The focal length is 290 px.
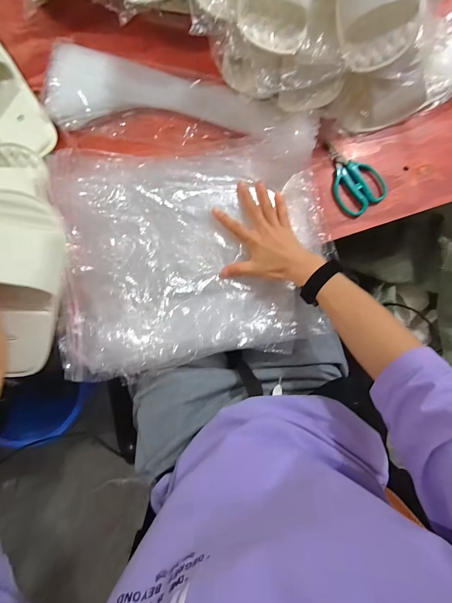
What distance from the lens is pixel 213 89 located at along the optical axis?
1.554ft

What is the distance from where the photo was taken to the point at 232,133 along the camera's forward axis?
0.477 metres

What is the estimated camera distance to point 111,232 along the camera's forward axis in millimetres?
420

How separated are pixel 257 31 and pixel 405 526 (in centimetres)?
56.6

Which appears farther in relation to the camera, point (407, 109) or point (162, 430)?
point (407, 109)

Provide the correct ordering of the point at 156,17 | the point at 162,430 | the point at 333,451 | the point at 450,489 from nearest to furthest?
the point at 450,489, the point at 333,451, the point at 162,430, the point at 156,17

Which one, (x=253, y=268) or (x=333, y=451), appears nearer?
(x=333, y=451)

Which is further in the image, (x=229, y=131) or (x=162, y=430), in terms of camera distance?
(x=229, y=131)

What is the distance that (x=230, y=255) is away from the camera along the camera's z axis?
0.477 m

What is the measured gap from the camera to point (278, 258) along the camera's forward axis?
1.398ft

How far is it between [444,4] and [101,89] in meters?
0.577

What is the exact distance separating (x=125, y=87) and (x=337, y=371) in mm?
581

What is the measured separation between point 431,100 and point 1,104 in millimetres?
703

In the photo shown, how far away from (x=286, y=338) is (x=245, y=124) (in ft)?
1.151

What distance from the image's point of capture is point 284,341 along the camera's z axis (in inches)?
17.20

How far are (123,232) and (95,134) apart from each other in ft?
0.614

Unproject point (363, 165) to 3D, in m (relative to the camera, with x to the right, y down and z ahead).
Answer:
(0.235, -0.232, 0.494)

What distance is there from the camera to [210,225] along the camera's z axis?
1.530 ft

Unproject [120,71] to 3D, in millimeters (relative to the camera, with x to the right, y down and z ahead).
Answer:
(-170, -372, 475)

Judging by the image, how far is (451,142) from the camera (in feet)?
1.653

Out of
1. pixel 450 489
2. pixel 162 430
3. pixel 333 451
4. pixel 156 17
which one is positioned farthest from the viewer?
pixel 156 17

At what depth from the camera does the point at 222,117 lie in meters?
0.476

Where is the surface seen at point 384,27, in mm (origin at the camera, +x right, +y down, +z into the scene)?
(203, -351, 372)
